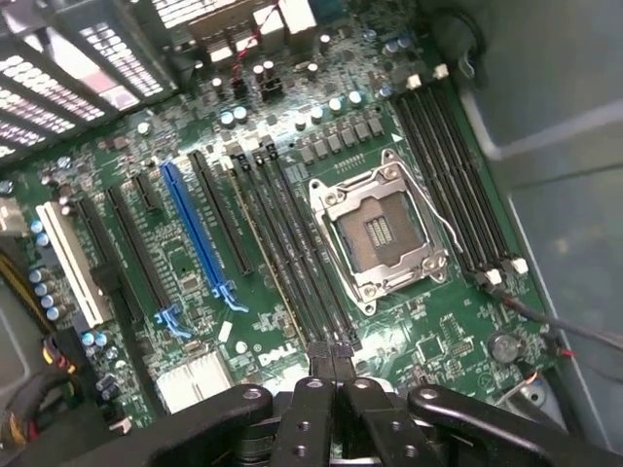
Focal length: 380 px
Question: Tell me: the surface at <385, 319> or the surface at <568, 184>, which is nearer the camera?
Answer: the surface at <568, 184>

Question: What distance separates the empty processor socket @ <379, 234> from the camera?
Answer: 27.1cm

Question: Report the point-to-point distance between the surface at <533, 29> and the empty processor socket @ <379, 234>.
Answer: 14.6cm

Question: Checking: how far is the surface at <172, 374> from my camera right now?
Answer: 25.8cm

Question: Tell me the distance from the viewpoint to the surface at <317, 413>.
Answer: 9.0cm

